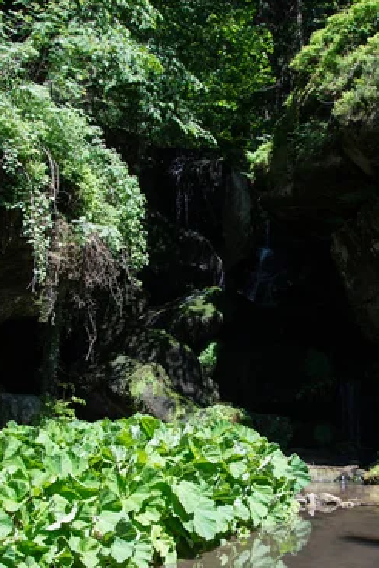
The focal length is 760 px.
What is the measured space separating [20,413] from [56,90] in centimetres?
630

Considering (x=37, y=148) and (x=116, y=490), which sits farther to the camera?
(x=37, y=148)

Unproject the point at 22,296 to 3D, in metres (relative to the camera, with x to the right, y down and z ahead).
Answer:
(-2.83, 0.22, 13.01)

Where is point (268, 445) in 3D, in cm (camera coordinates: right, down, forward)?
(105, 214, 980)

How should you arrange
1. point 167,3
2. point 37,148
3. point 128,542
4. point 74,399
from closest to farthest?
point 128,542 → point 37,148 → point 74,399 → point 167,3

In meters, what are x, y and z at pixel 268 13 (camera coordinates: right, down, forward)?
(2.57, -8.67, 25.06)

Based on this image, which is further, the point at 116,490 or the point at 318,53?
the point at 318,53

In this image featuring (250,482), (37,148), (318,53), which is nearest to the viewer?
(250,482)

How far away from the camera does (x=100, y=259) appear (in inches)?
462

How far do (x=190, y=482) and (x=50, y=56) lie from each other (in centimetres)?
746

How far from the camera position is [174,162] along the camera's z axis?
19538mm

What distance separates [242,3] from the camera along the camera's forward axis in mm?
22364

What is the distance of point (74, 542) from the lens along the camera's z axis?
20.8 ft

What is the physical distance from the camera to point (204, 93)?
19.7 metres

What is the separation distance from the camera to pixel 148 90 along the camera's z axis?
16409mm

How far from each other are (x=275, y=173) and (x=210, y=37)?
502 cm

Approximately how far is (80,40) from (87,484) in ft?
25.6

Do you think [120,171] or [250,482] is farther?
[120,171]

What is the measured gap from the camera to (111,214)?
1192cm

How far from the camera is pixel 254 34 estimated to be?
20785mm

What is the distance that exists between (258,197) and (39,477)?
47.0ft

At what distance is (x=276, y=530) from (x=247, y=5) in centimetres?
1745

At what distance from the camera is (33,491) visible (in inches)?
250
